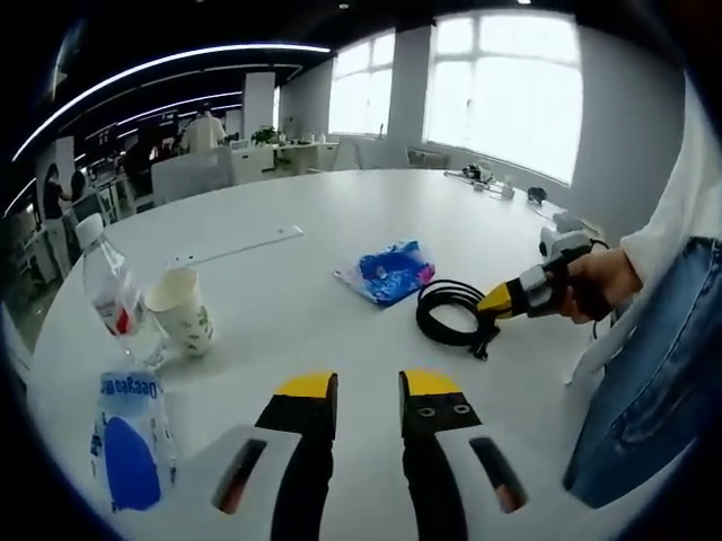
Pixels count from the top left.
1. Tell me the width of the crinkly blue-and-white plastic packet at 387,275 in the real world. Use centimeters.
Around 7.4 cm, I'd say.
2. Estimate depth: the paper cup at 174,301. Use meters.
The depth is 0.162 m.
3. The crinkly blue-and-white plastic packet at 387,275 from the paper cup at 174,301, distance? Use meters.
Looks like 0.278 m.
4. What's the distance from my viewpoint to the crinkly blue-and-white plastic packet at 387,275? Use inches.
I'd say 13.7 in.
